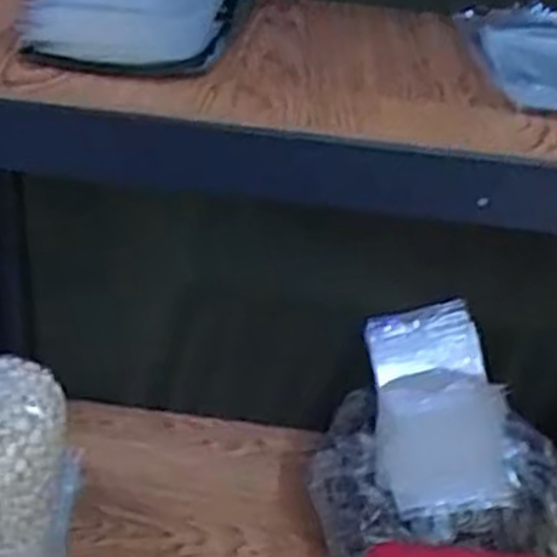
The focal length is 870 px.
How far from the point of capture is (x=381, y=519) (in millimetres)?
802

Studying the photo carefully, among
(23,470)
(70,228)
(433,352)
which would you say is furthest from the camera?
(70,228)

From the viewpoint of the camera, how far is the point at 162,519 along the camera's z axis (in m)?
0.931

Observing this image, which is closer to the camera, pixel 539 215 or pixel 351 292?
pixel 539 215

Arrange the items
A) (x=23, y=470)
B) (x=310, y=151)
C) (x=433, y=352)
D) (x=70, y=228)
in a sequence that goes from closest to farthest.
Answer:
1. (x=310, y=151)
2. (x=23, y=470)
3. (x=433, y=352)
4. (x=70, y=228)

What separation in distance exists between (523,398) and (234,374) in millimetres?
352

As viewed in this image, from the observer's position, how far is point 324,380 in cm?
109.0

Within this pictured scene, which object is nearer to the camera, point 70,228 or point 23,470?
point 23,470

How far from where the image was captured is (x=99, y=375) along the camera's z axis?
1142 mm

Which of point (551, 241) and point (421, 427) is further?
point (551, 241)

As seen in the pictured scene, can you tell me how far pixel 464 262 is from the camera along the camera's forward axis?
928 millimetres

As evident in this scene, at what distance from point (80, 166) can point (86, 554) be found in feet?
1.547

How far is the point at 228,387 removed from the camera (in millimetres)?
1113

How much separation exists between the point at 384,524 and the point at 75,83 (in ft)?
1.556

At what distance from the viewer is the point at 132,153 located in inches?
22.02

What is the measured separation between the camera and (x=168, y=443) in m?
1.022

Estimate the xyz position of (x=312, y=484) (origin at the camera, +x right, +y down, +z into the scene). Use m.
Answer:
(0.034, 0.207, 0.877)

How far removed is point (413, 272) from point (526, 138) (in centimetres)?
38.2

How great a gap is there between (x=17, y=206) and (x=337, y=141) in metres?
0.515

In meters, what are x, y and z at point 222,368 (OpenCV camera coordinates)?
(-0.070, 0.113, 1.094)

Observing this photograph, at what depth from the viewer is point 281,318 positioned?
1027mm

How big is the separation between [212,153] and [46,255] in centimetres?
51.2

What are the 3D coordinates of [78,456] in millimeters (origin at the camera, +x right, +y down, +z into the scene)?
(-218, 193, 945)
